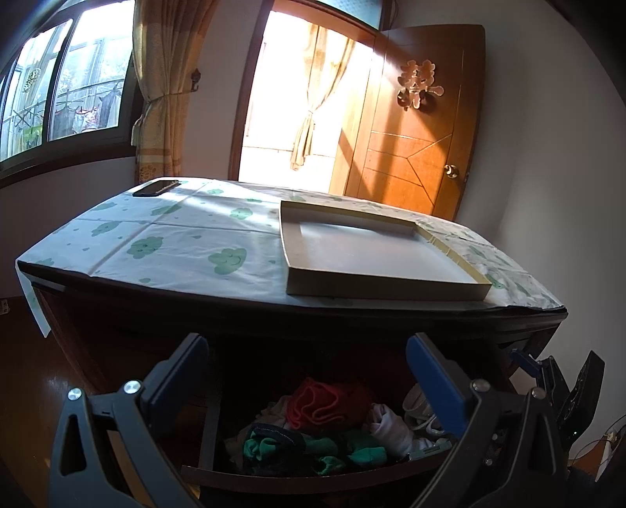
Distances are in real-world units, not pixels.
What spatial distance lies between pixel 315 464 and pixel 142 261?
0.899 ft

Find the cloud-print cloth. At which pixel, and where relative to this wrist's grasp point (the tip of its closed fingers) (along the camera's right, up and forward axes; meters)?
(176,242), offset (-0.173, 0.068, 0.154)

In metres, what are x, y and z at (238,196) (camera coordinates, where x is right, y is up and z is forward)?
(-0.158, 0.167, 0.527)

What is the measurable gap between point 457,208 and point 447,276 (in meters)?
0.829

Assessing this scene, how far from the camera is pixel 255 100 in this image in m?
2.270

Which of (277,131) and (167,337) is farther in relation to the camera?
(277,131)

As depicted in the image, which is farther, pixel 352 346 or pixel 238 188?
pixel 238 188

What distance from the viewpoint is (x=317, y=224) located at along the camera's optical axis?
43.1 cm

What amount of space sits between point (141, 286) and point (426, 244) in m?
0.485

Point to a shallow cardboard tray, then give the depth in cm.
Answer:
(297, 273), 21.8 cm

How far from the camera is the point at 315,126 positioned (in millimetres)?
2718

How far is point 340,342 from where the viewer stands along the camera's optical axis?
238mm

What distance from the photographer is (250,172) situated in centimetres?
270.1

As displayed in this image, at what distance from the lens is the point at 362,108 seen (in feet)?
4.221

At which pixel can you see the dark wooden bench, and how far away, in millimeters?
(273, 312), 214 millimeters

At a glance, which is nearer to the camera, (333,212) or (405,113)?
(333,212)

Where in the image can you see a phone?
(154, 188)

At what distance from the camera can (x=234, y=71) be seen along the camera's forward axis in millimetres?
850

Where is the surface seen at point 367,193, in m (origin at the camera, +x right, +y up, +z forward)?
(0.375, 0.456, 1.384)

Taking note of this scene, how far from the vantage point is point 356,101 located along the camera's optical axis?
4.398ft

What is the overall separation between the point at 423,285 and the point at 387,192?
1145 mm
